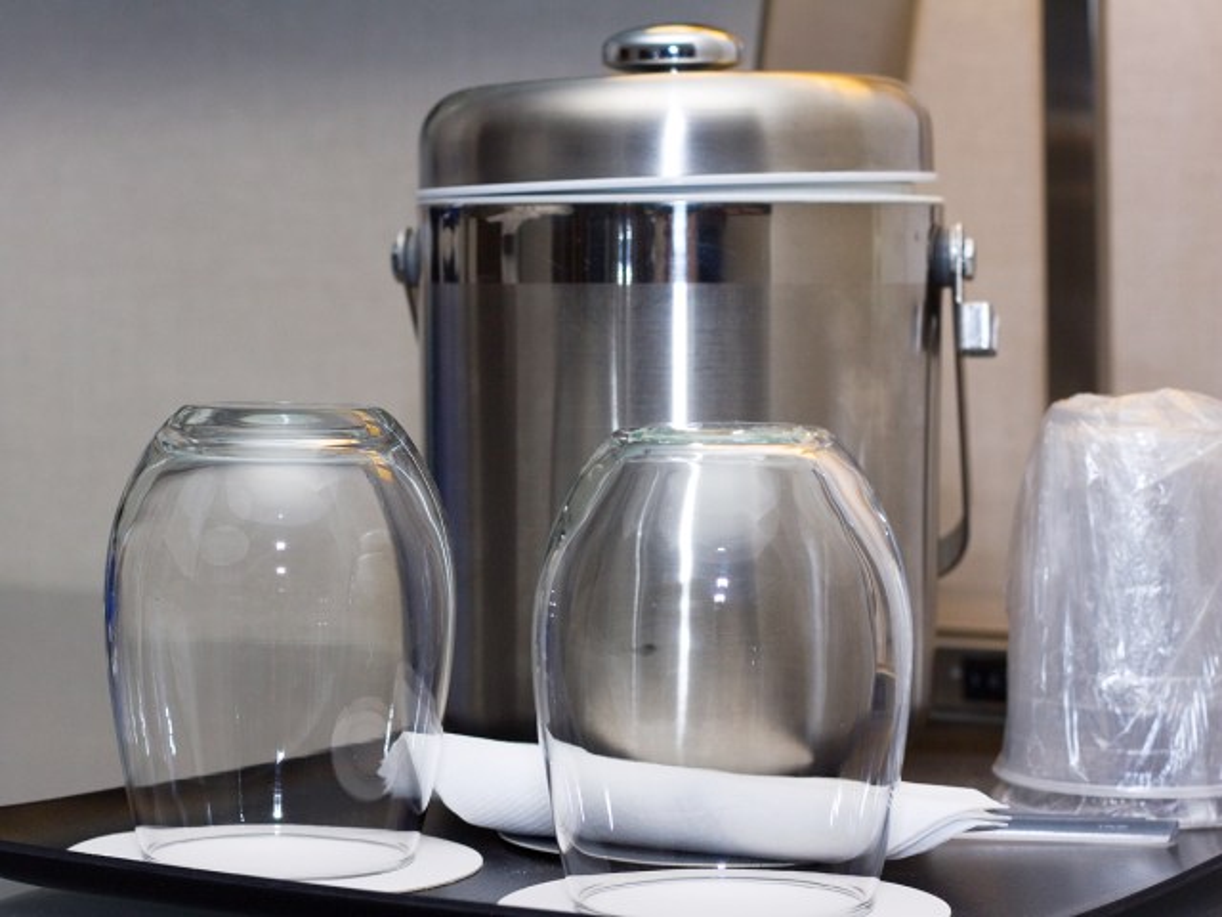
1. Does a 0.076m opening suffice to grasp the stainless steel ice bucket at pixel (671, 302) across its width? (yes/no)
no
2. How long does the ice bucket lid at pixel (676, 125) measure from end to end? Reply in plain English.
Around 0.140m long.
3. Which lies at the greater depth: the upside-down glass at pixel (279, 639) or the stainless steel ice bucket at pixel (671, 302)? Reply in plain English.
The stainless steel ice bucket, by depth.
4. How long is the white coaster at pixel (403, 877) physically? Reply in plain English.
Best guess, 0.099m.
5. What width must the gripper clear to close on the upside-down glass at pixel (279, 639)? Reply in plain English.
Best guess: 0.082m.
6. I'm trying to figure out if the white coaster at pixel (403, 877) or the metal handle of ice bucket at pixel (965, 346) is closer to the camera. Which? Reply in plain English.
Should be the white coaster.
